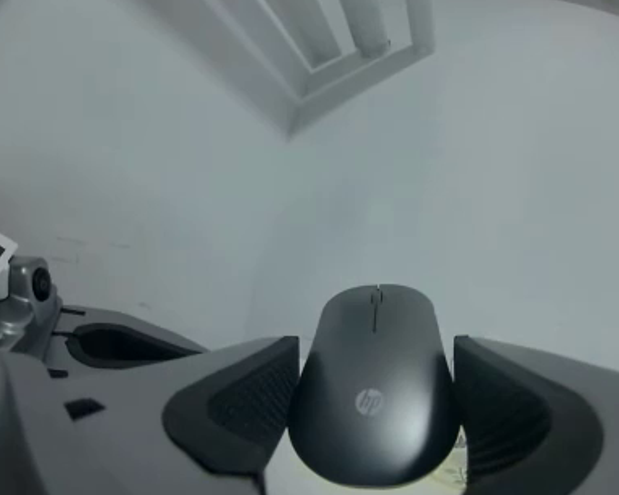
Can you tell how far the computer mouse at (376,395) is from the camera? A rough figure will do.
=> 73 mm.
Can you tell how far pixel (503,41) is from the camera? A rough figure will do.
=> 557 mm.
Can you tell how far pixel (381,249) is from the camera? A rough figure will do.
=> 736 mm.
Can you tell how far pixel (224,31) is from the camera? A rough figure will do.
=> 617 mm.
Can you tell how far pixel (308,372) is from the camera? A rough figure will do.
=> 95 mm.
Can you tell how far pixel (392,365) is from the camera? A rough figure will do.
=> 81 mm.
